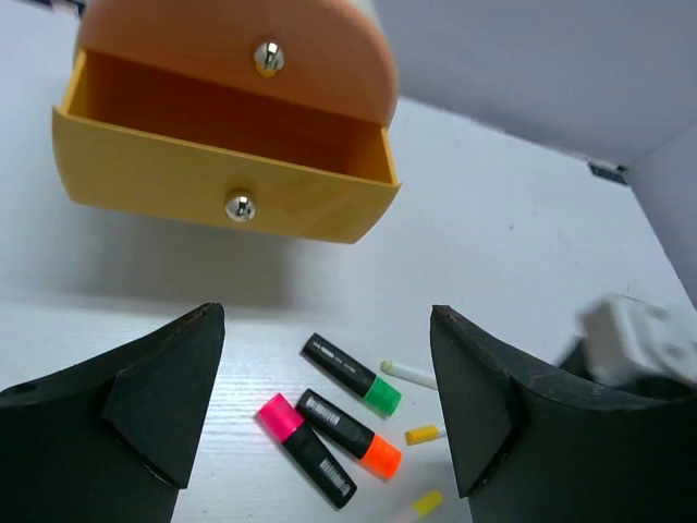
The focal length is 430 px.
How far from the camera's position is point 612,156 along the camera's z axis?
2.929 ft

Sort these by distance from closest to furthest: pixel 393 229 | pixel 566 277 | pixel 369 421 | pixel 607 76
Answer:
pixel 369 421 → pixel 393 229 → pixel 566 277 → pixel 607 76

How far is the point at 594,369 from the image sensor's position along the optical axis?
205mm

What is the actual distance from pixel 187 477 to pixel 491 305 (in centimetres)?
48.2

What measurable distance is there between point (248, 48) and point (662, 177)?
934 mm

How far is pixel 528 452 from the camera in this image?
72 millimetres

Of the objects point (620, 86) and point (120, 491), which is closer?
point (120, 491)

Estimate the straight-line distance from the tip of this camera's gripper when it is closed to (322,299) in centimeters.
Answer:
29.9

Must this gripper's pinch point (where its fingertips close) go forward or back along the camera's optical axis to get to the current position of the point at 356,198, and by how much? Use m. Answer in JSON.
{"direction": "forward", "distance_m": 0.162}

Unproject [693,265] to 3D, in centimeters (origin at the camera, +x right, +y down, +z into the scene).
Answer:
(65.5, -0.1, 78.4)

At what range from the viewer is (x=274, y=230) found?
1.076ft

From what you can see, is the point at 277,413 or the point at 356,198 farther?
the point at 277,413

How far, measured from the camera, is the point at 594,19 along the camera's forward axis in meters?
0.621

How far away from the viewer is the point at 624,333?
0.640 feet

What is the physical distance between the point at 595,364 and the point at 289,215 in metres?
0.213

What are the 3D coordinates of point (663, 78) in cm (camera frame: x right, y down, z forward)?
(55.5, -32.0, 72.6)

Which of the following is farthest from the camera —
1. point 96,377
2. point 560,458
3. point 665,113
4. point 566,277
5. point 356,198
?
point 665,113

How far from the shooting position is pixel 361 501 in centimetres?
36.4

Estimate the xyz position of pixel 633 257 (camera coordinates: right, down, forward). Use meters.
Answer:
(0.511, -0.014, 0.738)

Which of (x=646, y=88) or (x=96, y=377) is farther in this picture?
(x=646, y=88)

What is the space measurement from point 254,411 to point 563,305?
0.457 meters

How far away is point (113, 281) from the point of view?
372mm

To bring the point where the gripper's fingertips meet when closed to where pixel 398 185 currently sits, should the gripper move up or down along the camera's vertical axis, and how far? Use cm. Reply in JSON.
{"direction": "up", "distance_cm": 7.5}

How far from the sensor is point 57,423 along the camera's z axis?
0.064 meters

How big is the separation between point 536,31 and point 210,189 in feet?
1.945

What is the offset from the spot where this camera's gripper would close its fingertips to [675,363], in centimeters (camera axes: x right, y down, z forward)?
(15.6, 2.7, 4.1)

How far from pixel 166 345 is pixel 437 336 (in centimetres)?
8.2
